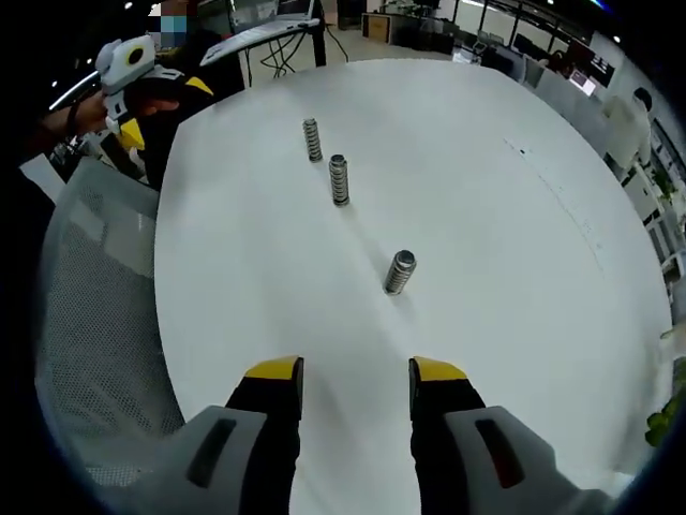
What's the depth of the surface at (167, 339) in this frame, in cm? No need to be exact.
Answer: 17 cm
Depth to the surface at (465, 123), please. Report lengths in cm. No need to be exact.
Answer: 31 cm
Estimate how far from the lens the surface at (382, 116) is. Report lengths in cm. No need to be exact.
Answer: 30 cm
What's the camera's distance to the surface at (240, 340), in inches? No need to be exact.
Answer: 7 in
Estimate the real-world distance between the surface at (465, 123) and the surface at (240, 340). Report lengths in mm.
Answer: 448 mm
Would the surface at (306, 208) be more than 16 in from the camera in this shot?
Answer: No
